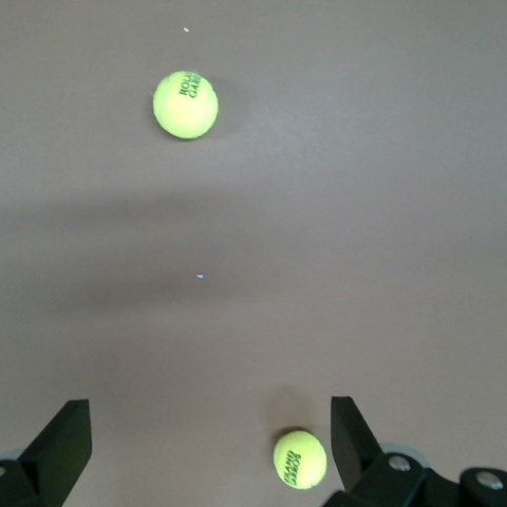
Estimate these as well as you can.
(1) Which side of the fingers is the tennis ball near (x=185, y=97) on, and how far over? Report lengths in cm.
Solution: 4.0 centimetres to the left.
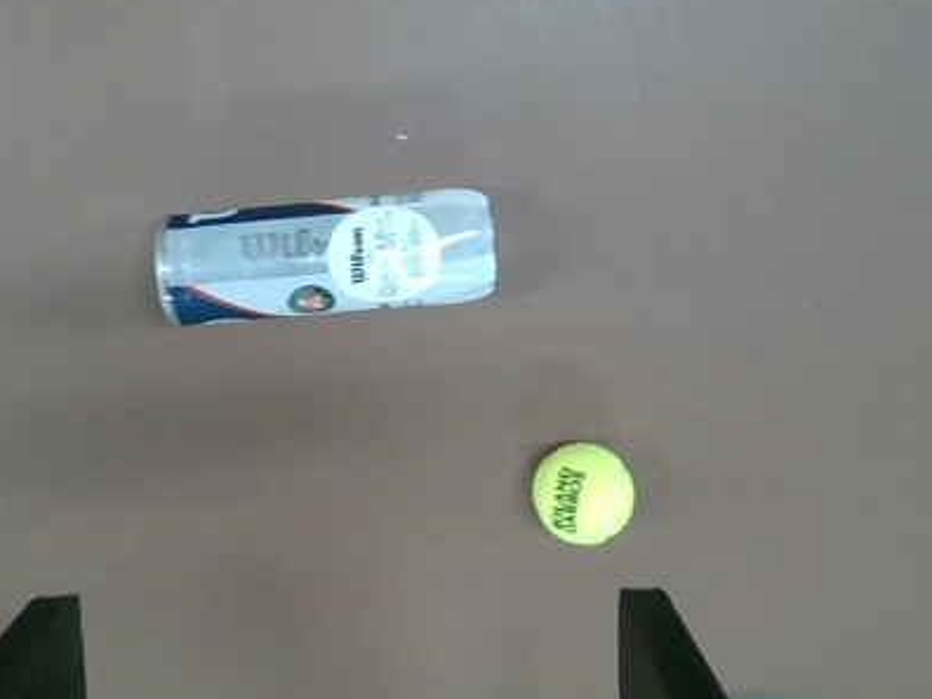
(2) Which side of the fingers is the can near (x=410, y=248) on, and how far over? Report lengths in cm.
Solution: 1.3 centimetres to the right.
